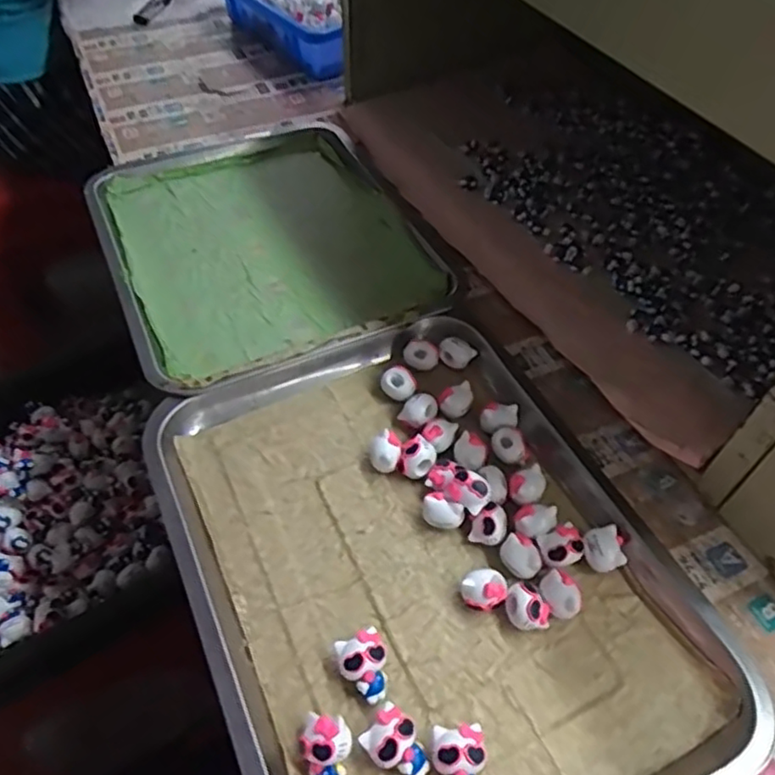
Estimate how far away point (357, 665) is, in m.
0.334
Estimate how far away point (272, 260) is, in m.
0.581
